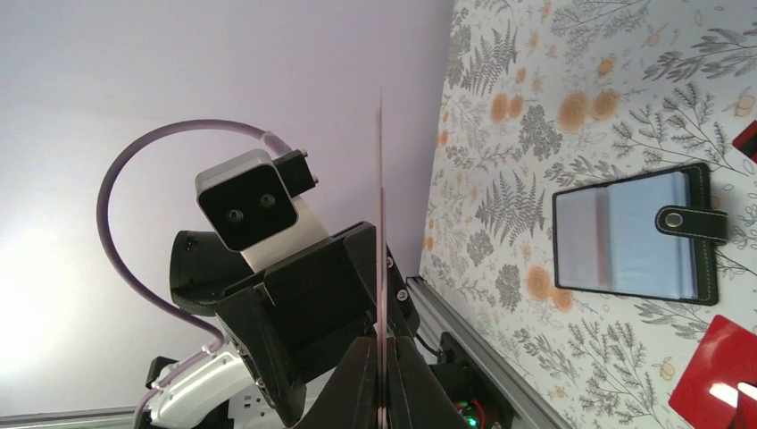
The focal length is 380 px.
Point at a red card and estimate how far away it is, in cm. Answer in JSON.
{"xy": [721, 366], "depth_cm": 26.5}
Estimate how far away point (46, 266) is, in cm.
65.4
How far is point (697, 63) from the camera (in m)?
0.29
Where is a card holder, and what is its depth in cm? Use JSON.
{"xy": [639, 228], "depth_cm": 31.7}
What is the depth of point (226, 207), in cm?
19.6
